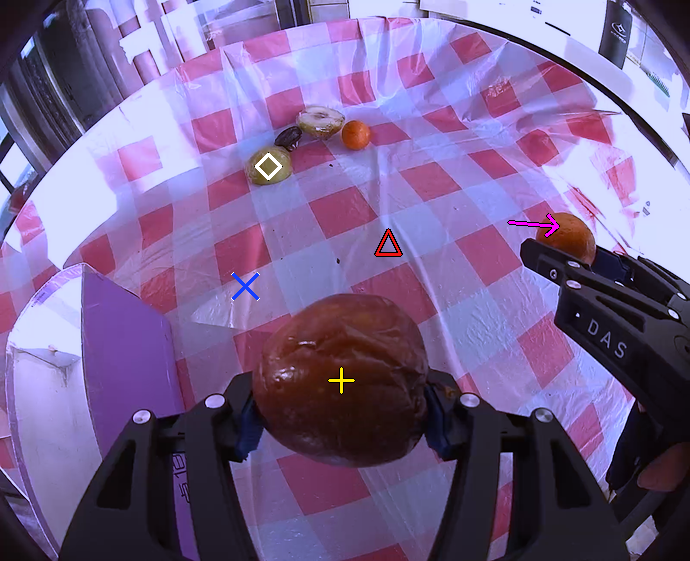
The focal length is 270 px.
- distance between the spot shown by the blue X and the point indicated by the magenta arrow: 0.256 metres
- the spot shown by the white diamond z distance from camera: 0.287 metres
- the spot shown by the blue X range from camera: 0.241 metres
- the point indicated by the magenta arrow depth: 0.118 metres
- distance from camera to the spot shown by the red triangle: 0.250 metres
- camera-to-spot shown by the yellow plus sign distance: 0.067 metres
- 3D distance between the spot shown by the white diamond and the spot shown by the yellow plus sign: 0.289 metres
